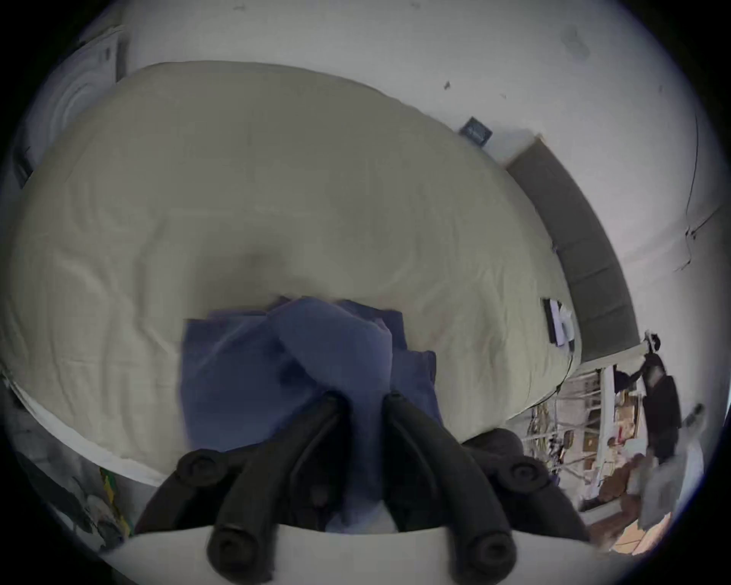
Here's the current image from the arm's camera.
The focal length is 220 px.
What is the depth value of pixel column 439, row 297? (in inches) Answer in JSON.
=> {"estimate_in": 12.1}
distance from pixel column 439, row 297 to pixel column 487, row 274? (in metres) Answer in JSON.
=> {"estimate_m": 0.171}
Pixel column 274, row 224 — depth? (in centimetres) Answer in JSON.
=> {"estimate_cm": 23.1}
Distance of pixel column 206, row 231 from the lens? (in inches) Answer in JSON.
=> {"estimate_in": 7.6}
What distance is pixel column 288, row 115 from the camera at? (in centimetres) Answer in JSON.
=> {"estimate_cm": 31.9}
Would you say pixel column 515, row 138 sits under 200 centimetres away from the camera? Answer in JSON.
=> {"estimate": true}
